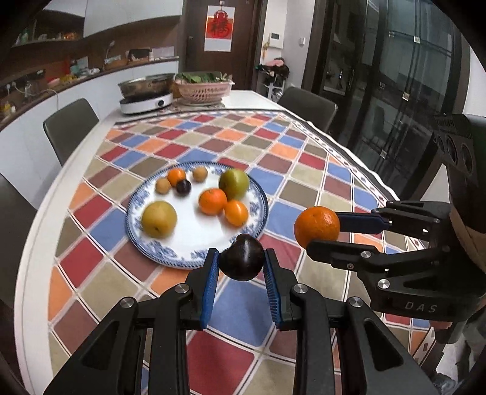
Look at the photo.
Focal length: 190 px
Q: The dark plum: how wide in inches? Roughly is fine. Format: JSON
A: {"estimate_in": 1}
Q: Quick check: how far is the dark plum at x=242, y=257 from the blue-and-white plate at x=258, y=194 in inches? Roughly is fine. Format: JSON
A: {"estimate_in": 8}
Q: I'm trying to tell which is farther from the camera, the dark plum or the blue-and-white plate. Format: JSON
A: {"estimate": "blue-and-white plate"}
